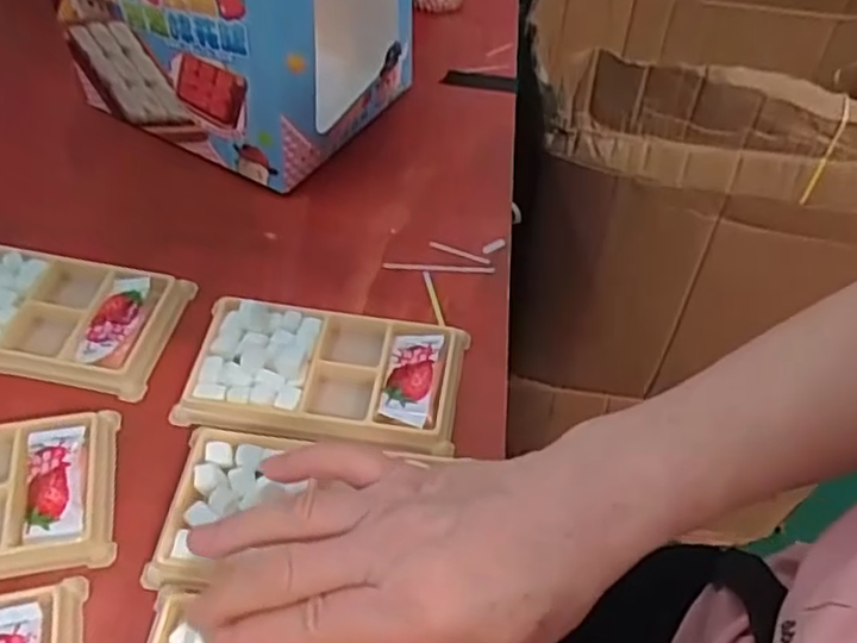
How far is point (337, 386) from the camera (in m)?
0.392
